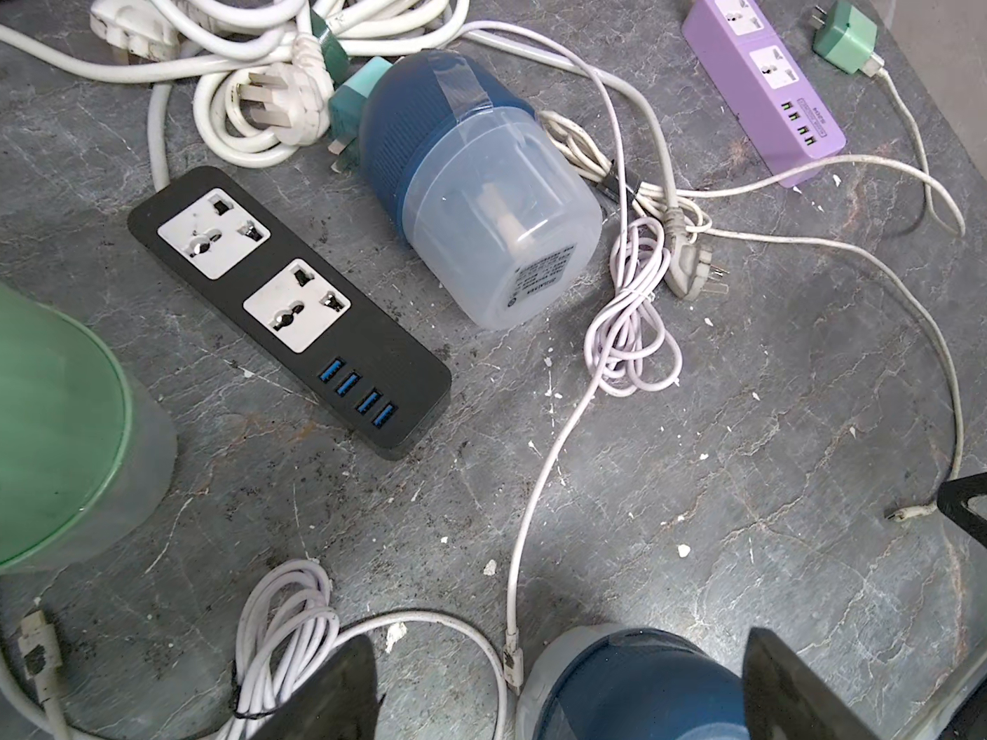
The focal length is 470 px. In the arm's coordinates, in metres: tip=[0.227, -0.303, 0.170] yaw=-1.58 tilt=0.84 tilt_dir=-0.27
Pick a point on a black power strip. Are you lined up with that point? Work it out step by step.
Black power strip: at (289, 311)
Going straight down, the gripper lands at: (479, 613)
Error right in the image ≈ -0.098 m
Error up in the image ≈ 0.127 m
Image right, in the arm's axes = (cos(yaw), sin(yaw)) = (cos(-1.58), sin(-1.58)) = (-0.009, -1.000)
Image up, in the arm's axes = (-sin(yaw), cos(yaw)) = (1.000, -0.009)
Move = error right × image right + error up × image up = -0.098 × (-0.009, -1.000) + 0.127 × (1.000, -0.009) = (0.128, 0.097) m
Goal = tip + move = (0.227, -0.303) + (0.128, 0.097) = (0.355, -0.206) m
Length of the move = √(0.128² + 0.097²) = 0.161 m
Lined up (within 0.02 m)? 0.161 ≥ 0.02, so no
